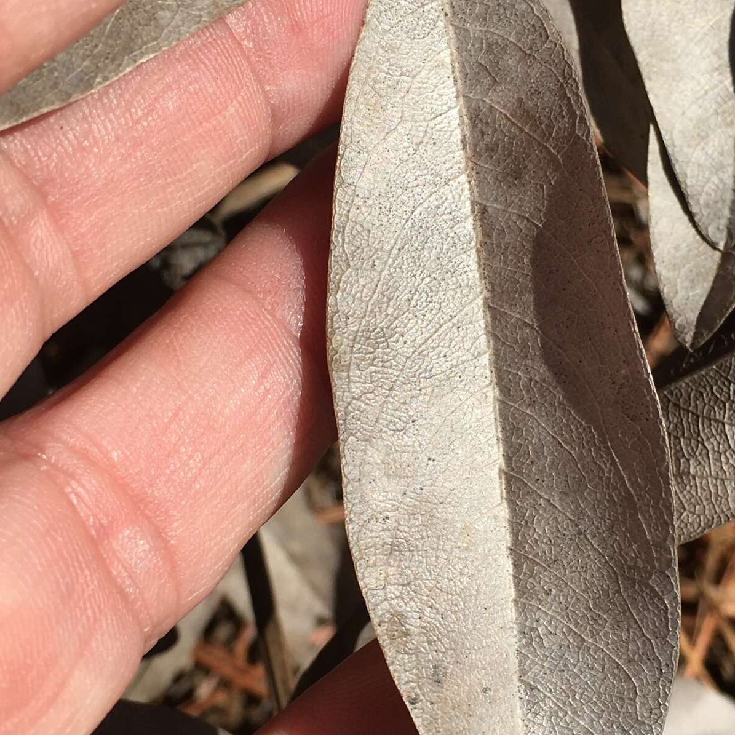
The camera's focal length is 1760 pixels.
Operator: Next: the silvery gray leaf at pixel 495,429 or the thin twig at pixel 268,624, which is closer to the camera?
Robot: Pretty sure it's the silvery gray leaf.
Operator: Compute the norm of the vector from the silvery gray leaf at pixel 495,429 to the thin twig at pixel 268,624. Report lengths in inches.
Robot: They're about 1.8 in apart.
